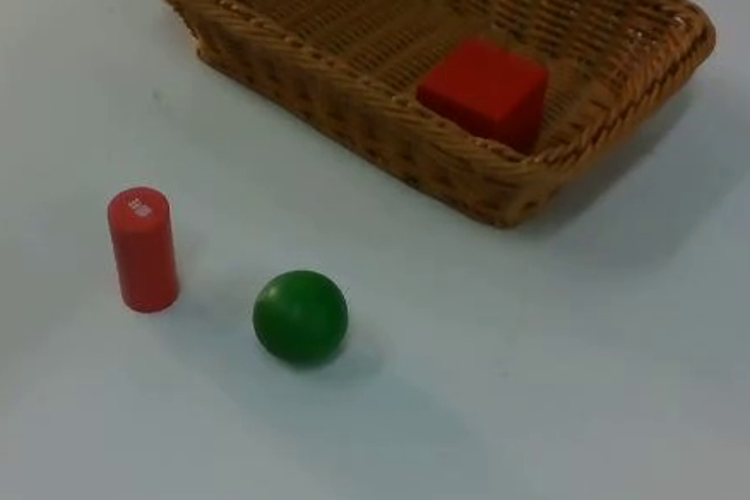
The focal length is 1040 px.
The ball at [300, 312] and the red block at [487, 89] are 6.1 in apart.
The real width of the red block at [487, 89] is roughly 2.4 in.
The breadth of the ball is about 1.7 in.
